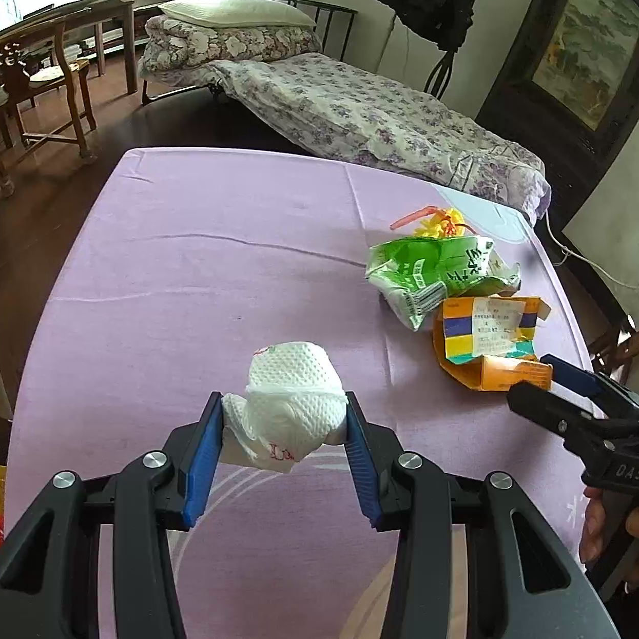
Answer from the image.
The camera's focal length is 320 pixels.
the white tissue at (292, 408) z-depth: 0.101m
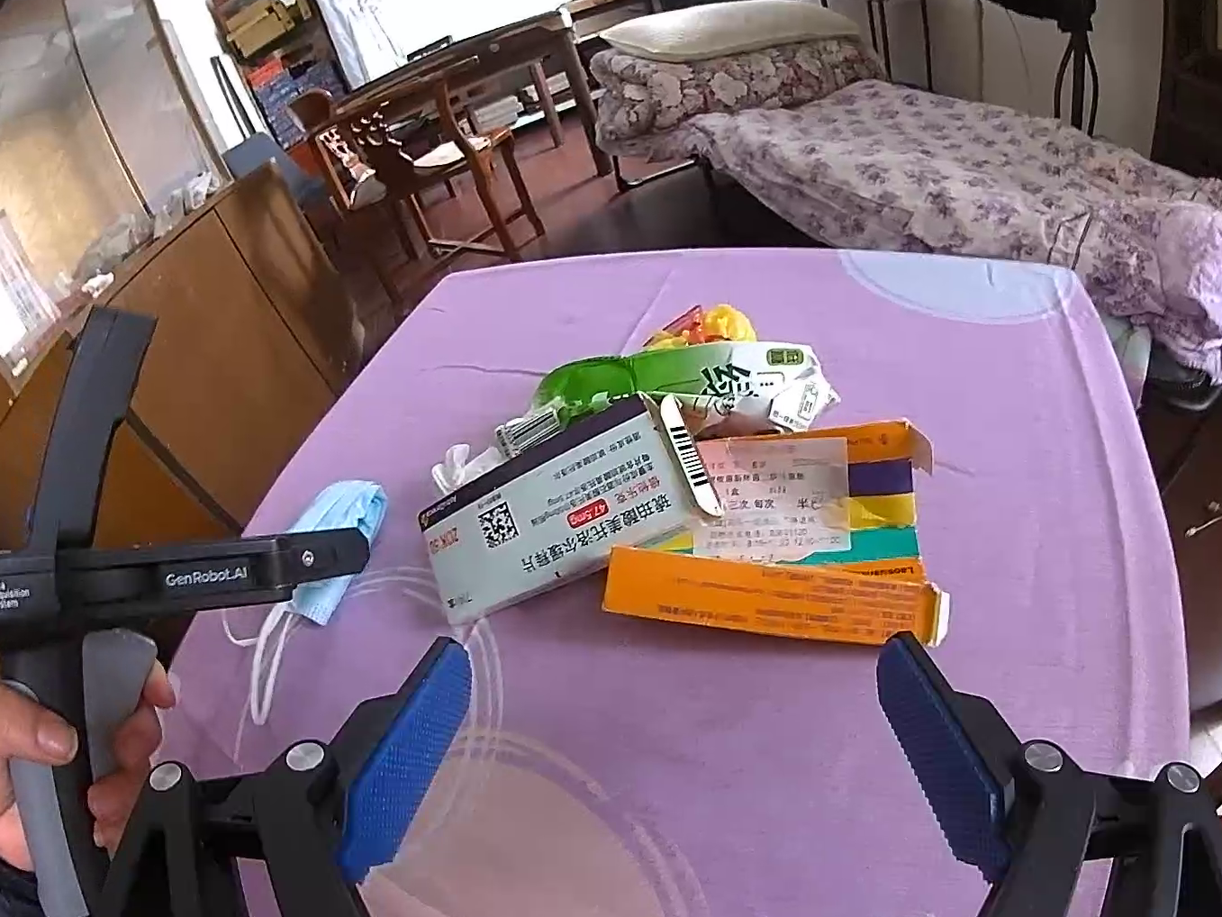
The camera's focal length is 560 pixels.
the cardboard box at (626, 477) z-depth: 0.175m
